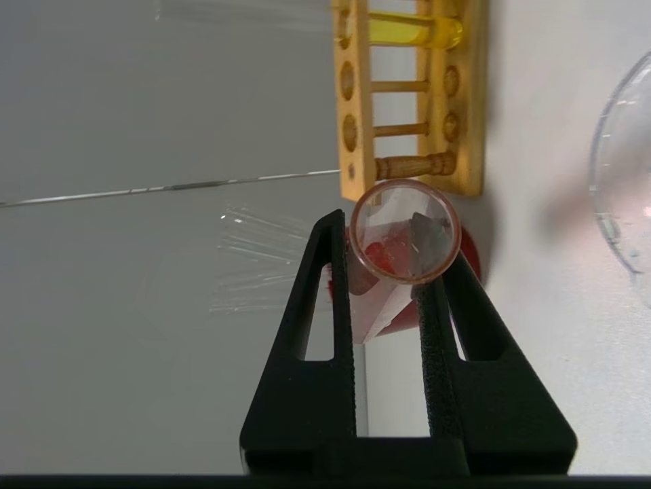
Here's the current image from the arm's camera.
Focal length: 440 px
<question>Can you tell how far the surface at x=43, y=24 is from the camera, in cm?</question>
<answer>I'd say 36.9 centimeters.</answer>
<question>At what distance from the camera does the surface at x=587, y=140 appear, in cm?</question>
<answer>Looks like 20.8 centimeters.</answer>
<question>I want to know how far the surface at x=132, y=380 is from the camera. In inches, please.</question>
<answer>18.4 inches or so.</answer>
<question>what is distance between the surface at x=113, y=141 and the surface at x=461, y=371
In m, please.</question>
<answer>I'd say 0.414 meters.</answer>
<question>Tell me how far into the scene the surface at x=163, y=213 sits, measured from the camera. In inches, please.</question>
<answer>Its depth is about 17.2 inches.</answer>
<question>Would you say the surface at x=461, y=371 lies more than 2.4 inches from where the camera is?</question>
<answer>Yes.</answer>
